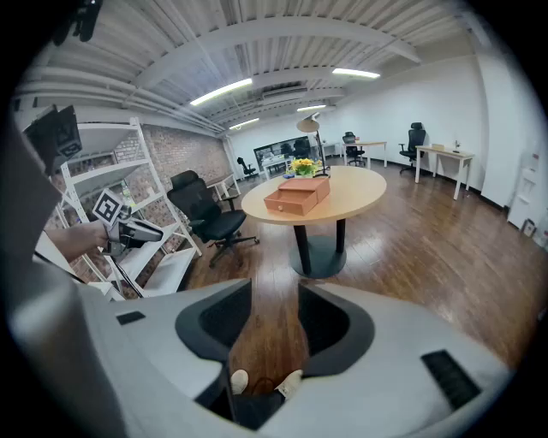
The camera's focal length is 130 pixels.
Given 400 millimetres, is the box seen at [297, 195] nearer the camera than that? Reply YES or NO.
NO
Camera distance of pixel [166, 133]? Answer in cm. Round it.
around 196 centimetres
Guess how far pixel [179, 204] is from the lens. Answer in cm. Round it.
around 120 centimetres
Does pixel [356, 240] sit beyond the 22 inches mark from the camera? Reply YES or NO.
YES
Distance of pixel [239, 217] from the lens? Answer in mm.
around 1353 millimetres
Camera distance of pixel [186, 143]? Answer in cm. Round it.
around 267 centimetres
